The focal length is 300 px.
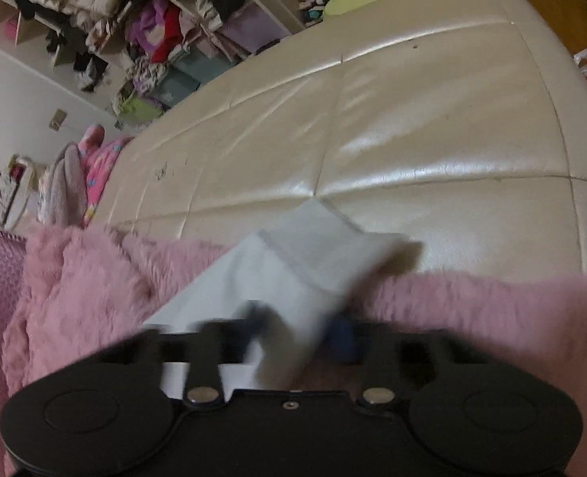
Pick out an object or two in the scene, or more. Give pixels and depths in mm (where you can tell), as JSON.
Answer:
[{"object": "pink blanket", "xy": [70, 286]}, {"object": "cream leather bed", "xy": [409, 142], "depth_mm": 171}]

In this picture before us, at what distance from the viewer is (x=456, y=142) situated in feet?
0.490

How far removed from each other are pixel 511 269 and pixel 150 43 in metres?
1.851

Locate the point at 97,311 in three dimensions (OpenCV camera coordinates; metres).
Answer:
(-0.212, 0.078, 0.263)

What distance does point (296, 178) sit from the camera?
0.226 meters

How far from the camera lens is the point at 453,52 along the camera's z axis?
167 millimetres

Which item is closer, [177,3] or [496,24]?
[496,24]

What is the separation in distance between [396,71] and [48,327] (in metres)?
0.721

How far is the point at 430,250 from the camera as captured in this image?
14.1 cm

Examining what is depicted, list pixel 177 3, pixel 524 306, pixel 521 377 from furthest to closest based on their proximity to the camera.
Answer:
1. pixel 177 3
2. pixel 524 306
3. pixel 521 377

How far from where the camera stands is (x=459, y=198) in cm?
13.9

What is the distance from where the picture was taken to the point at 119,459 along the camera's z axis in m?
0.033

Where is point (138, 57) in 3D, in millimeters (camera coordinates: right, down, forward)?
(-969, -1140, 1430)

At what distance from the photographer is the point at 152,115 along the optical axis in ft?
5.976

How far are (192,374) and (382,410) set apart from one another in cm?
4.4

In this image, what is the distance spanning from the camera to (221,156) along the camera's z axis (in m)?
0.324

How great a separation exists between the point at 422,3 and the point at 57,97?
2453mm

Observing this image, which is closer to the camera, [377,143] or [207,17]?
[377,143]
